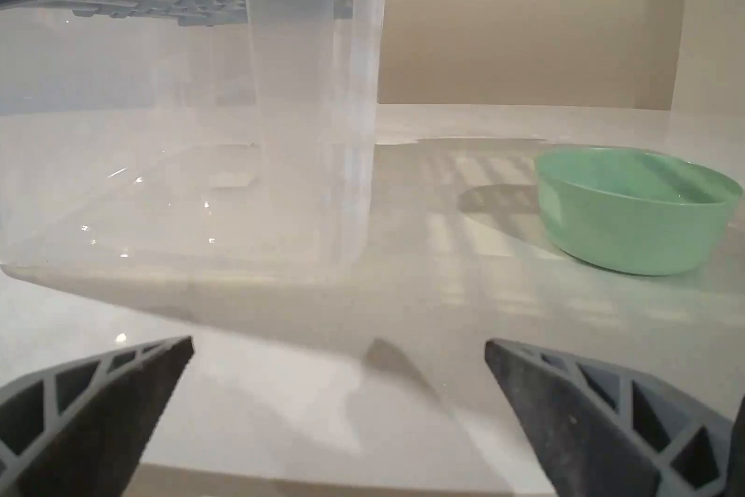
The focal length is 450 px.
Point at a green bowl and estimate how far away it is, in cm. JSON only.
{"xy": [638, 212], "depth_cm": 20.9}
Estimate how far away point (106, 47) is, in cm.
18.8
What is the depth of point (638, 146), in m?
0.54
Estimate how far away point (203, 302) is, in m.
0.22
